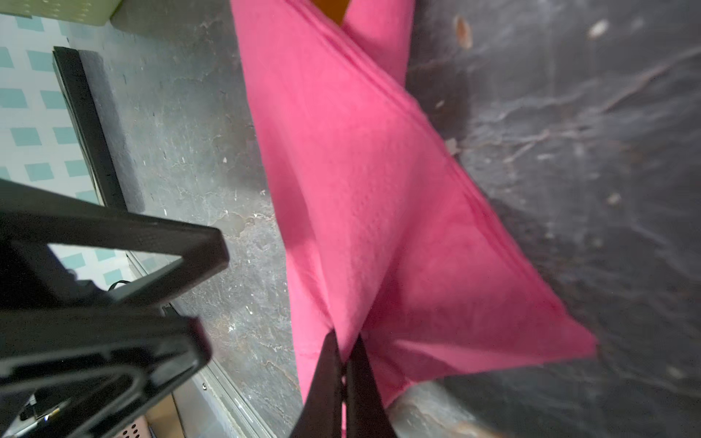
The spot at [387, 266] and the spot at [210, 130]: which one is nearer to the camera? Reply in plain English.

Of the spot at [210, 130] and the spot at [387, 266], the one nearer the lens is the spot at [387, 266].

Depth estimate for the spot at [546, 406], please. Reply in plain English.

The spot at [546, 406] lies at roughly 6.6 centimetres from the camera.

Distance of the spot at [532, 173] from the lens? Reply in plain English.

The estimated depth of the spot at [532, 173] from the camera is 5.6 centimetres.

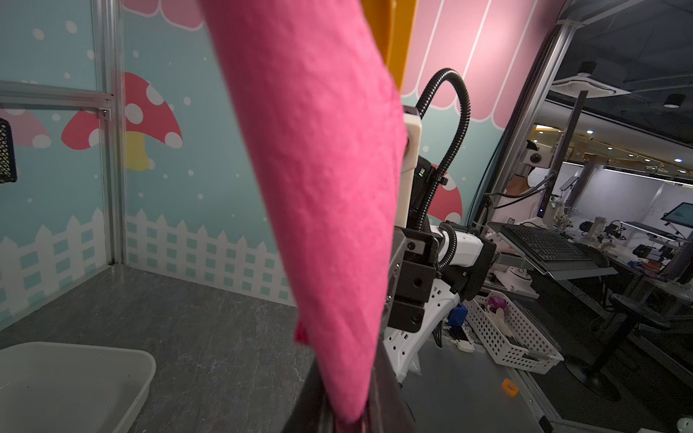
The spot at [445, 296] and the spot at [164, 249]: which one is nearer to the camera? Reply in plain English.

Of the spot at [164, 249] and the spot at [445, 296], the one nearer the lens is the spot at [445, 296].

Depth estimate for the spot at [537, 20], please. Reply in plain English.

The spot at [537, 20] lies at roughly 55.9 centimetres from the camera.

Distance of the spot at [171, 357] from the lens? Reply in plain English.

The estimated depth of the spot at [171, 357] from the camera is 51.8 centimetres.

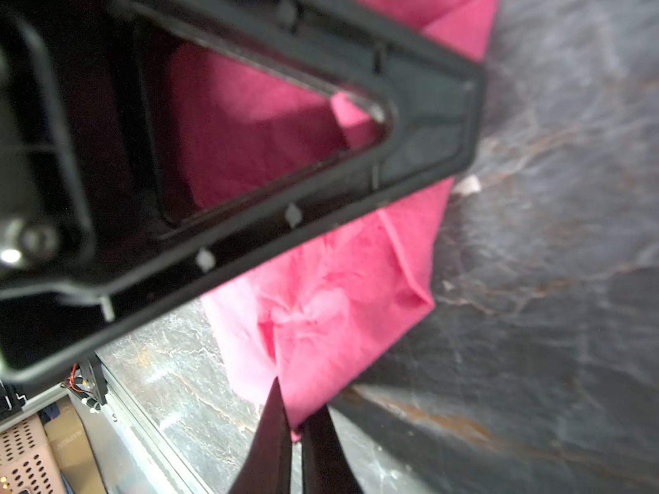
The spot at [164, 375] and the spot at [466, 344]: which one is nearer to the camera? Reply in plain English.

Of the spot at [466, 344] and the spot at [164, 375], the one nearer the lens is the spot at [466, 344].

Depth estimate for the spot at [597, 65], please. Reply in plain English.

The spot at [597, 65] lies at roughly 4.5 centimetres from the camera.

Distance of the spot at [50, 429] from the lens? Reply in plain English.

The estimated depth of the spot at [50, 429] from the camera is 53.6 centimetres.

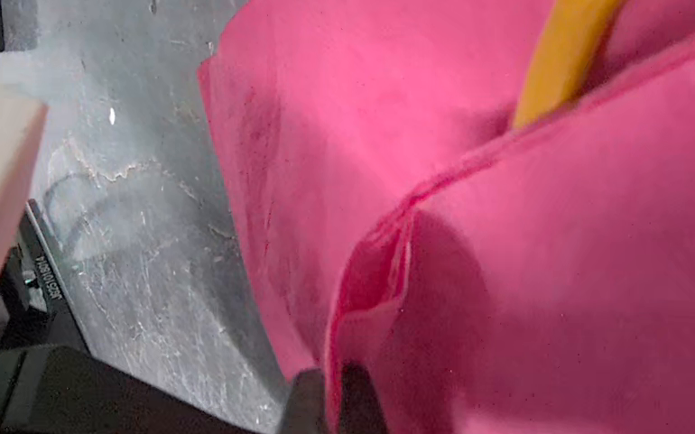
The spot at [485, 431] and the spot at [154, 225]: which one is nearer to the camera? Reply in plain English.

Of the spot at [154, 225] and the spot at [485, 431], the one nearer the lens is the spot at [485, 431].

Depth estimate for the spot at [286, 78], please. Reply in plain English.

The spot at [286, 78] lies at roughly 14.1 centimetres from the camera.

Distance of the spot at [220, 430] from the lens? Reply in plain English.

The estimated depth of the spot at [220, 430] from the camera is 14.2 centimetres.

